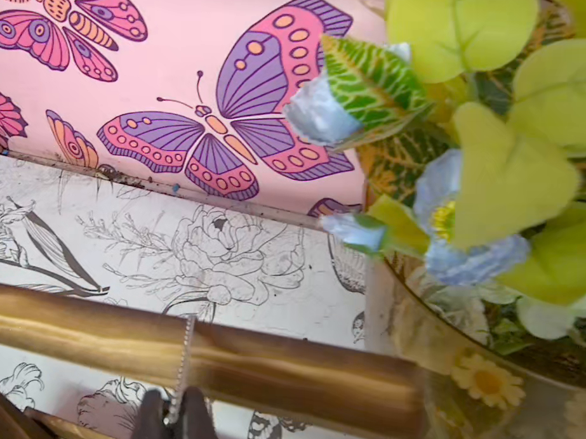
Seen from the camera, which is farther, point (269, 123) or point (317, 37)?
point (269, 123)

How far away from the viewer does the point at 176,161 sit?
0.493m

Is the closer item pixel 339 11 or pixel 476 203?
pixel 476 203

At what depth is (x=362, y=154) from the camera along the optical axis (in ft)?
0.639

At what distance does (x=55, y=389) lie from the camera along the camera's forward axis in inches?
13.82

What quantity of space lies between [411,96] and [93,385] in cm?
33.1

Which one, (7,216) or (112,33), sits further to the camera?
(7,216)

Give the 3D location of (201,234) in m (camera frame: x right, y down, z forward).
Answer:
(-0.099, 0.014, 0.453)

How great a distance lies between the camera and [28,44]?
42.4 centimetres

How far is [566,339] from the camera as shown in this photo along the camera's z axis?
9.49 inches

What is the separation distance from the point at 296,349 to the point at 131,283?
0.346 meters

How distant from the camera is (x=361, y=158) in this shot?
0.195 m

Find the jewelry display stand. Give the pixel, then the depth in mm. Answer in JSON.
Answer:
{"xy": [33, 309], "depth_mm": 117}

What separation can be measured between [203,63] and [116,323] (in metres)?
0.322

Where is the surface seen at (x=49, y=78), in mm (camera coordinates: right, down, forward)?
(-294, -160, 455)

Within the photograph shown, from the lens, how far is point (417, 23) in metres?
0.182

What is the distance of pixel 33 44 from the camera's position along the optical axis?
0.422m

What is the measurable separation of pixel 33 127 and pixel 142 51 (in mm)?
260

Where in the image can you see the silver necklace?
(184, 365)
